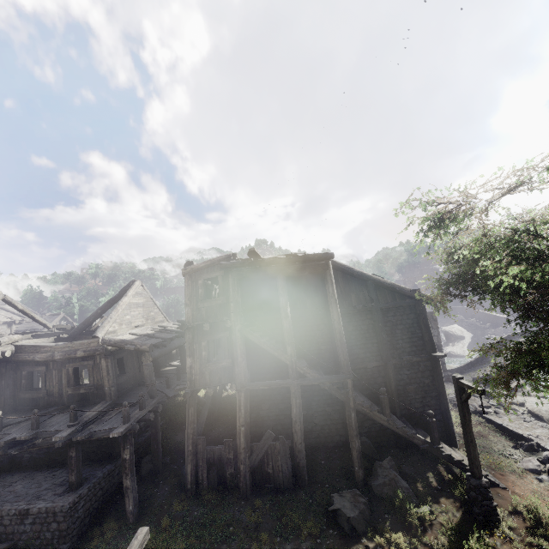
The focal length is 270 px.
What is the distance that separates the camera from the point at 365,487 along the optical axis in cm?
1112

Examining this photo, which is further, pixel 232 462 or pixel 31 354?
pixel 31 354

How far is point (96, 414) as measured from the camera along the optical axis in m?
11.9

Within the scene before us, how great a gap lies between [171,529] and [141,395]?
4.92 meters

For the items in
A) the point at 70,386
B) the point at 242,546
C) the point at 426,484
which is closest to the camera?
the point at 242,546

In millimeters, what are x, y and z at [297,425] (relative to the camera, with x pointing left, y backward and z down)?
(-965, -11648, 6425)

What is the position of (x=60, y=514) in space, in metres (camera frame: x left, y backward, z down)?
(7.46, -9.56, 8.35)

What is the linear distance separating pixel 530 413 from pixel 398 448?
1150cm

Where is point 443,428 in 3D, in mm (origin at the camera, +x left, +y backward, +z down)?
(-8482, -13812, 7748)

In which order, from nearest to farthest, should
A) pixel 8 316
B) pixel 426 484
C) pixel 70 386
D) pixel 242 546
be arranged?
1. pixel 242 546
2. pixel 426 484
3. pixel 70 386
4. pixel 8 316

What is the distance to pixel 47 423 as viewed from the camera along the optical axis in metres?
11.5

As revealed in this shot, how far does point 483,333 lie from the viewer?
50.4 meters

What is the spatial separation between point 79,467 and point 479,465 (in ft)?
50.0

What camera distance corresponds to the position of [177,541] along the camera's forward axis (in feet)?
30.3

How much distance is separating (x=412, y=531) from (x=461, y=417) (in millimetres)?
4241

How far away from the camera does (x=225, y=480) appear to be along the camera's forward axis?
38.0 ft

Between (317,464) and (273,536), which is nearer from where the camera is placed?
(273,536)

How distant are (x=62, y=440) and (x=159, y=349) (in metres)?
5.36

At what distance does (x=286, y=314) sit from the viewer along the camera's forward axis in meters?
12.4

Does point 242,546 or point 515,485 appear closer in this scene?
point 242,546

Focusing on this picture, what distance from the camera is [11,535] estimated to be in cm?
961

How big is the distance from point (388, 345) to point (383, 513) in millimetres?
6875

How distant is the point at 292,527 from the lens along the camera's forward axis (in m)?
9.69
